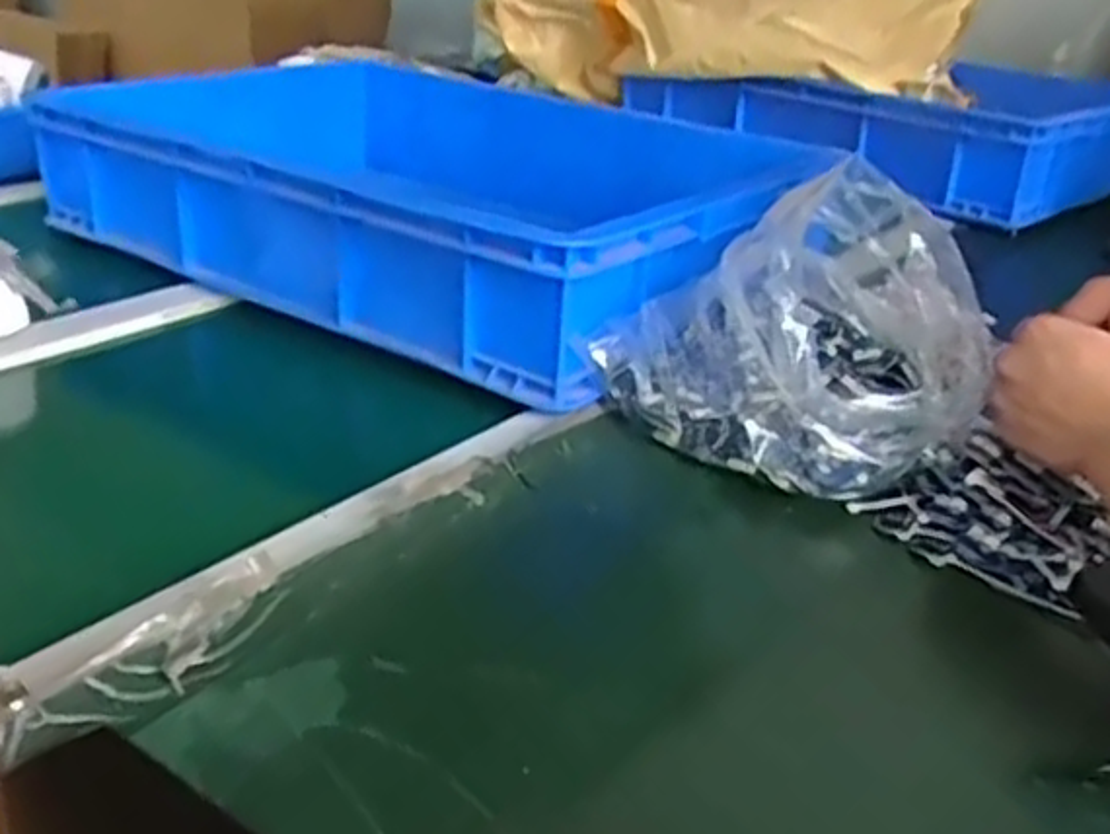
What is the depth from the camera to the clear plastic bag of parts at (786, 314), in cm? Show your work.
Opposite edges: (657, 441), (945, 220)
Actual span across the view ≈ 24.3 cm
Span in pixels = √((945 − 657)² + (441 − 220)²) = 363 px
Focal length ≈ 1110 px
Depth = focal length × actual span ÷ span in pixels = 1110 × 24.3 ÷ 363 = 74.3 cm
